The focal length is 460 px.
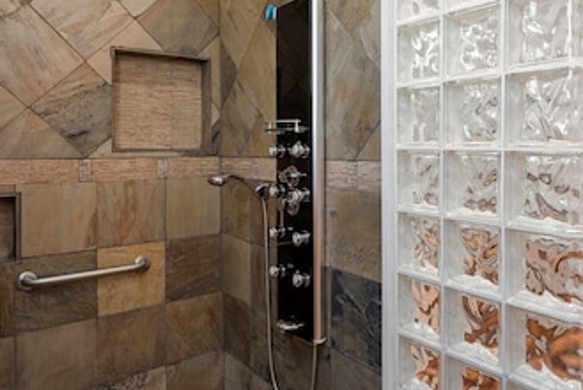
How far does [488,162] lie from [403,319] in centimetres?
57

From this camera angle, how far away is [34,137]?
196 centimetres

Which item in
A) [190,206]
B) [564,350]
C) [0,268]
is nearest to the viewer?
[564,350]

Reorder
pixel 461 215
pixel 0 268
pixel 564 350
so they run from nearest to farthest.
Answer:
pixel 564 350, pixel 461 215, pixel 0 268

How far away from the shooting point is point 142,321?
2.23 meters

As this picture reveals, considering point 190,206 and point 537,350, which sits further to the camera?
point 190,206

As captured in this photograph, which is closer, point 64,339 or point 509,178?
point 509,178

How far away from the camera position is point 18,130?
193cm

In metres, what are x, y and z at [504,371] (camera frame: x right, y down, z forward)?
(0.54, 0.44, 1.13)

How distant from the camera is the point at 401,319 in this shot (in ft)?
4.70

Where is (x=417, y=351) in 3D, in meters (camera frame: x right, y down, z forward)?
(0.39, 0.47, 1.41)

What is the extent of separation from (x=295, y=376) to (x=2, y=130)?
1.49m

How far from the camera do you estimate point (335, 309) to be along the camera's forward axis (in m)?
1.67

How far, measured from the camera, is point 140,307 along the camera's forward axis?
223 cm

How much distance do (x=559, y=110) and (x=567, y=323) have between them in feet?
1.57

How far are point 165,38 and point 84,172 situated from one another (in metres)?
0.70

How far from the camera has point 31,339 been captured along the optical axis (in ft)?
6.59

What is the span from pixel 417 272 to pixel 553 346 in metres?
0.42

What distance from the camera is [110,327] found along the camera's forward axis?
7.09 feet

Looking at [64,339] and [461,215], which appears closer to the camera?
[461,215]

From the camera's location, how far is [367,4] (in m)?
1.44

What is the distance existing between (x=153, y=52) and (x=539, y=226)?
1.80m

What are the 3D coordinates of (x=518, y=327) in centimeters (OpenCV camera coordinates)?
(57, 33, 111)
